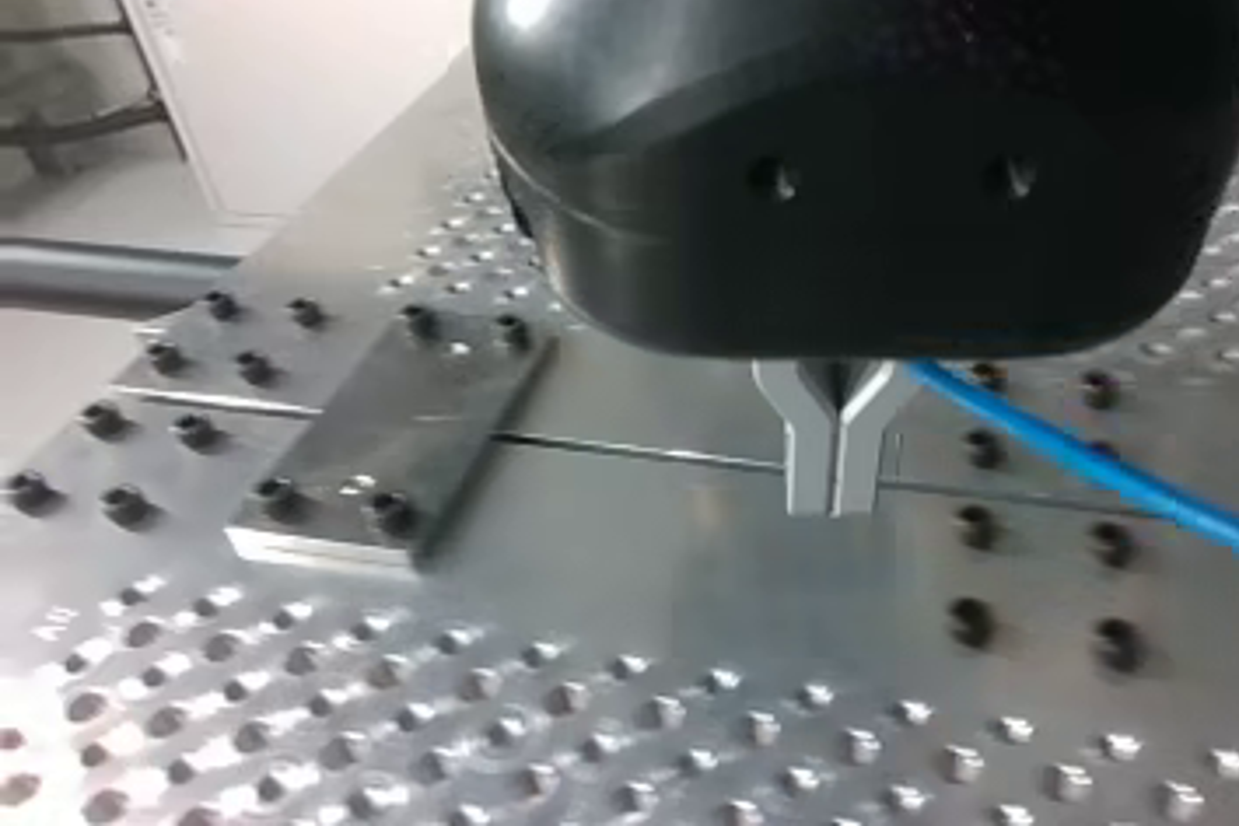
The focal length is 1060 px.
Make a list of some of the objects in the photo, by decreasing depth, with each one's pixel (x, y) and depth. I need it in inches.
dark metal pipe: [110, 281], 16.6 in
black bolt: [306, 313], 13.2 in
black bolt: [418, 320], 12.6 in
black bolt: [166, 358], 12.5 in
black bolt: [257, 369], 12.3 in
black bolt: [992, 376], 11.7 in
black bolt: [103, 421], 11.7 in
black bolt: [1100, 390], 11.5 in
black bolt: [197, 432], 11.5 in
black bolt: [29, 491], 11.0 in
black bolt: [985, 449], 10.8 in
black bolt: [127, 505], 10.7 in
black bolt: [278, 498], 10.4 in
black bolt: [390, 512], 10.1 in
black bolt: [974, 523], 9.9 in
black bolt: [1114, 547], 9.7 in
black bolt: [971, 621], 9.1 in
black bolt: [1118, 642], 8.9 in

